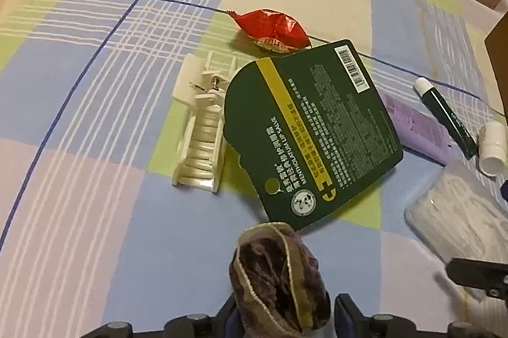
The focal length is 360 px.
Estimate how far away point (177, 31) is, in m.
0.249
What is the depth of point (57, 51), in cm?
21.0
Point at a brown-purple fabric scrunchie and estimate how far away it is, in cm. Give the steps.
Position in the image: (281, 297)
Endpoints: (237, 303), (320, 276)
Size in the image = √((320 - 237)² + (303 - 276)²) = 87 px
True size ≈ 3.3 cm
Distance = focal length × true size / size in the image = 360 × 3.3 / 87 = 13.7 cm
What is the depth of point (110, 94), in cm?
20.9
